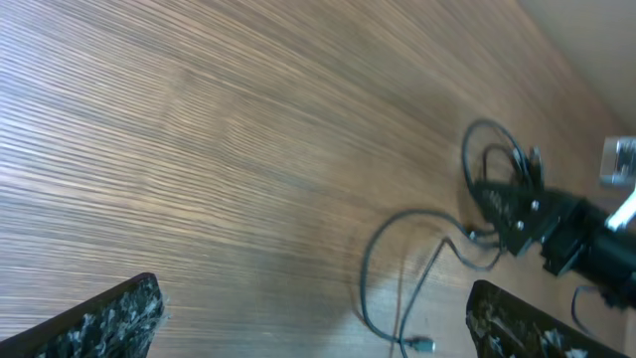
To line the gripper up with the small connector, it needs to move 0.107m to the right.
Measured along the approach axis, the fingertips are short of the small connector by 0.150m.
